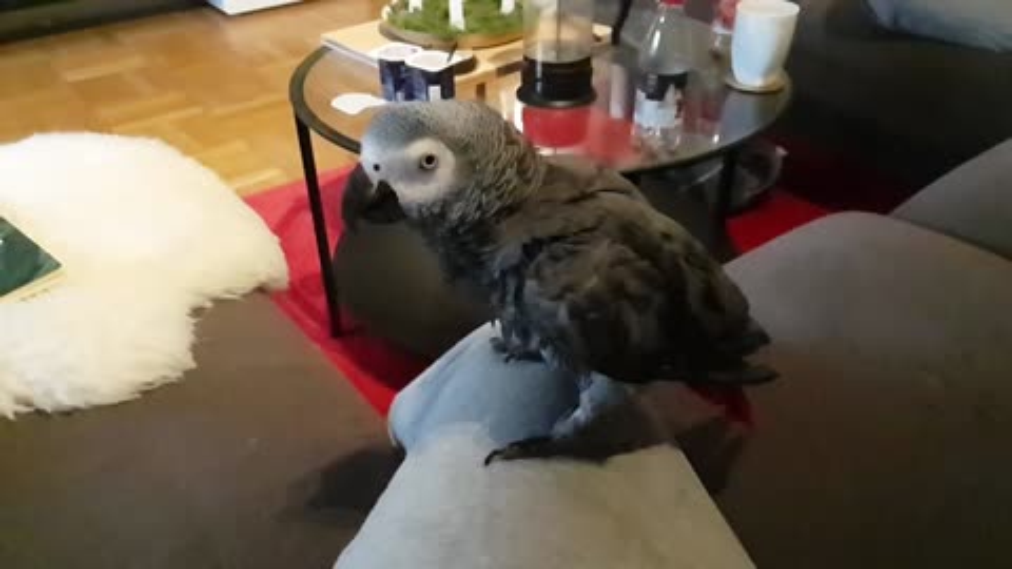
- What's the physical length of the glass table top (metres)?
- approx. 0.68 m
